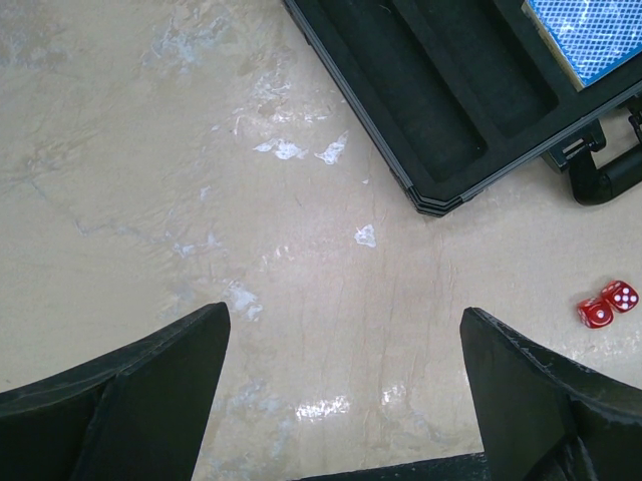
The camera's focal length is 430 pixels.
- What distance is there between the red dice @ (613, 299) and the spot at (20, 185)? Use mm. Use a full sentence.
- The 3D distance between the red dice @ (613, 299) and the spot at (20, 185) comes to 476 mm.
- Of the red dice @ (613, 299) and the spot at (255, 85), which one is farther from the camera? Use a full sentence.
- From the camera's viewpoint, the farther of the spot at (255, 85) and the red dice @ (613, 299) is the spot at (255, 85).
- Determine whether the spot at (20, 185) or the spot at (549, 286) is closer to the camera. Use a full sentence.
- In the comparison between the spot at (20, 185) and the spot at (549, 286), the closer to the camera is the spot at (549, 286).
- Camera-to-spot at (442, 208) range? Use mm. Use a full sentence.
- The estimated depth of the spot at (442, 208) from the camera is 271 mm.
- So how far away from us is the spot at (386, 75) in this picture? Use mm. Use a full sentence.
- The estimated depth of the spot at (386, 75) from the camera is 297 mm.
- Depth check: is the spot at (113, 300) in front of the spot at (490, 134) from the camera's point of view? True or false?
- False.
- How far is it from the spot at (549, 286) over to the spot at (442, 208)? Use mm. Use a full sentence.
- The real-world distance between the spot at (549, 286) and the spot at (442, 208) is approximately 114 mm.
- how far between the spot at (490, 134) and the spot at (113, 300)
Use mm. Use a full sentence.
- The straight-line distance between the spot at (490, 134) and the spot at (113, 300) is 319 mm.
